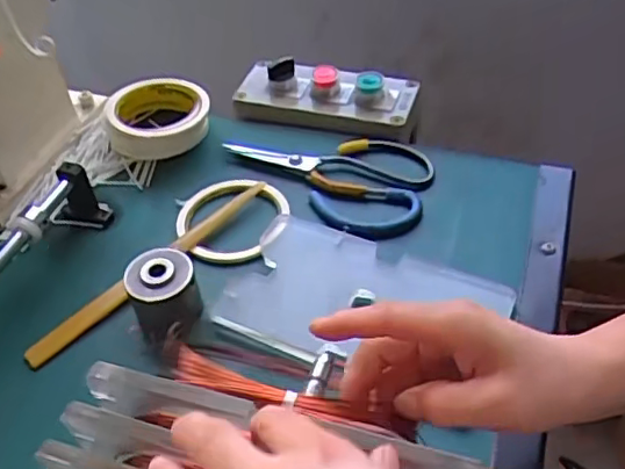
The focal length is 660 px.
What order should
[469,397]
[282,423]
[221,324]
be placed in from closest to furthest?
1. [282,423]
2. [469,397]
3. [221,324]

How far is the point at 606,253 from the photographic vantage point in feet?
4.793

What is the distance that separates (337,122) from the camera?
0.639m

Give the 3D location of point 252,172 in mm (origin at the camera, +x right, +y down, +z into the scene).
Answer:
(-54, -56, 595)

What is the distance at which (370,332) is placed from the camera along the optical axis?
31.9 cm

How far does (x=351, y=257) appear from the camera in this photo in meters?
0.509

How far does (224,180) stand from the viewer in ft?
1.965

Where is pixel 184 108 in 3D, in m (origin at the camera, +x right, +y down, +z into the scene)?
(-0.130, -0.127, 0.667)

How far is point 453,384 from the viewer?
0.309 m

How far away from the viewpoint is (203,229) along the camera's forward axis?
0.543 meters

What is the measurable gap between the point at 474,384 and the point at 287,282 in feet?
0.688

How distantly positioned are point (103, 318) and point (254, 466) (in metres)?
0.280

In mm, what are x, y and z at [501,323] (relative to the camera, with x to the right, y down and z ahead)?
(90, 42, 315)

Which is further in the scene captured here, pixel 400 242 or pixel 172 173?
pixel 172 173

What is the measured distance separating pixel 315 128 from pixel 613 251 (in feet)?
3.486

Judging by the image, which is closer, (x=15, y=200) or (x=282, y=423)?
(x=282, y=423)

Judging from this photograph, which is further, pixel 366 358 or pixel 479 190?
pixel 479 190

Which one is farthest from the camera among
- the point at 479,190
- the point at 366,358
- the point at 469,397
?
the point at 479,190

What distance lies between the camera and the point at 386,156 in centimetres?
61.4

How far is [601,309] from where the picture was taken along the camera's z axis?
133.5cm

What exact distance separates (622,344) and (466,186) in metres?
0.271

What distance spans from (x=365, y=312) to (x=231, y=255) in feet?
0.738

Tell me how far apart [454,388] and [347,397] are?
0.167ft
